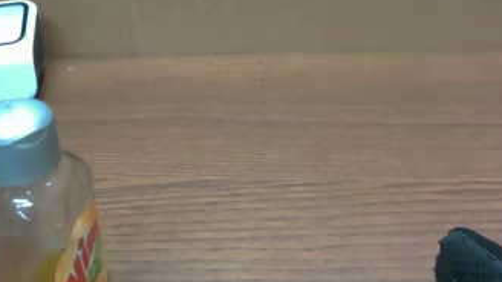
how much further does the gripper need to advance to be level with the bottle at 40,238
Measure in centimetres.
8.3cm in the pointing direction.
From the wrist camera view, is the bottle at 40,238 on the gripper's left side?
Yes
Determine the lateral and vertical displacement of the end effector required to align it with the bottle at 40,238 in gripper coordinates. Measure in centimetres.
It's 6.6cm to the left and 7.6cm down in the gripper's frame.
